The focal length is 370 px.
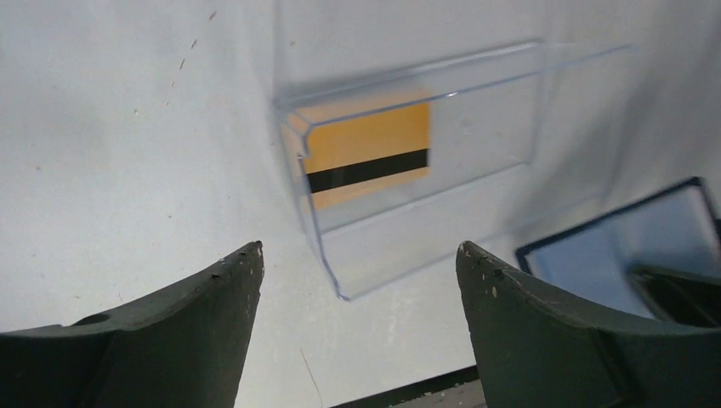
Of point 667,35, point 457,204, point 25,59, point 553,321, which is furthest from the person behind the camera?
point 667,35

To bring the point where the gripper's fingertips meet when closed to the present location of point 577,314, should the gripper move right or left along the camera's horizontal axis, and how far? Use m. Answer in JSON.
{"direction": "right", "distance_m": 0.046}

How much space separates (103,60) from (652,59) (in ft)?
1.300

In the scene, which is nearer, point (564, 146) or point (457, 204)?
point (457, 204)

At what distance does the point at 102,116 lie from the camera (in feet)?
0.551

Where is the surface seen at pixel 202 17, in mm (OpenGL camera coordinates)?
(-75, 87, -169)

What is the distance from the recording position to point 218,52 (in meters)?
0.177

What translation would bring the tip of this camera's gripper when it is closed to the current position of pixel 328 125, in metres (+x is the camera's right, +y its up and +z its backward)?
(-0.019, 0.065, -0.064)

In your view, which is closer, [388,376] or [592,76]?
[592,76]

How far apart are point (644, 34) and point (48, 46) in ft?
1.288

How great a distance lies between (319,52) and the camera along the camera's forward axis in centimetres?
19.6

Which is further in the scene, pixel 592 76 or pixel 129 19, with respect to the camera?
pixel 592 76

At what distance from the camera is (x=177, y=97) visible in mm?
177

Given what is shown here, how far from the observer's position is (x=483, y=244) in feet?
1.023

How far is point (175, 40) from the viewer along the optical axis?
0.551ft

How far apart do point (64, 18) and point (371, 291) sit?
0.234 m

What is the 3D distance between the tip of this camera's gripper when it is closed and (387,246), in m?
0.122

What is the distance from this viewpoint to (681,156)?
0.390 metres

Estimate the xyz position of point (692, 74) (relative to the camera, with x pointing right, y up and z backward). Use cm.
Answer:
(30.9, 12.2, -34.0)

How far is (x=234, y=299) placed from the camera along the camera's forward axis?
11.5 centimetres

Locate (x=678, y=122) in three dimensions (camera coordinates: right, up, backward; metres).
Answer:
(0.316, 0.082, -0.362)

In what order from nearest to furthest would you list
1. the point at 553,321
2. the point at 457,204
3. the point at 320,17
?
the point at 553,321 → the point at 320,17 → the point at 457,204

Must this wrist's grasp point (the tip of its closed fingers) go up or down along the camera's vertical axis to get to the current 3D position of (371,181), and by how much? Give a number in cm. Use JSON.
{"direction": "up", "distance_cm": 3.4}

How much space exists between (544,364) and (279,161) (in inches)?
6.65

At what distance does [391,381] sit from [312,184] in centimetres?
21.6

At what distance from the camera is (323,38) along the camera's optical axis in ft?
0.637

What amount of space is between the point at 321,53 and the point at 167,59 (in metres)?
0.076
